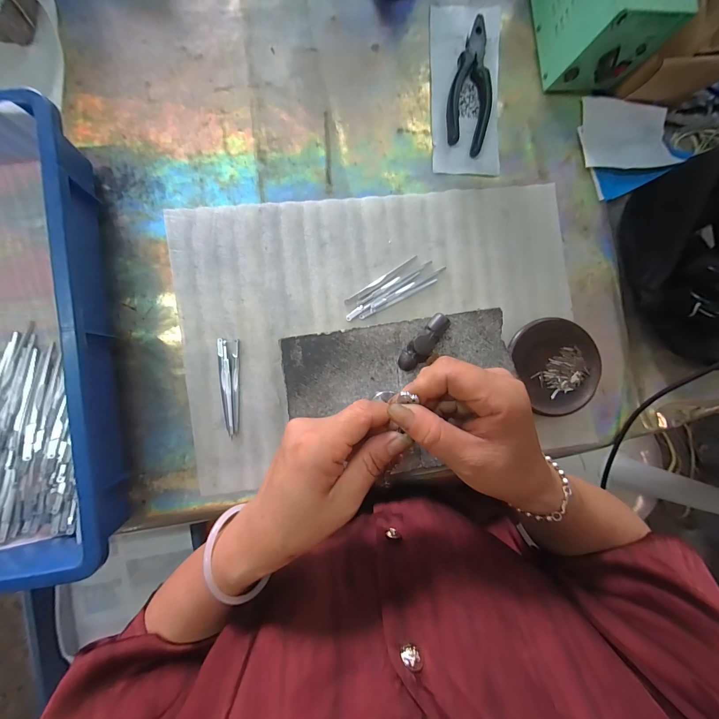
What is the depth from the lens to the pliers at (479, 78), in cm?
38.4
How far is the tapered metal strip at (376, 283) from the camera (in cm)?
37.1
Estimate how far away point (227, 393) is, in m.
0.35
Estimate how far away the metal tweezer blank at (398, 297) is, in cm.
37.2
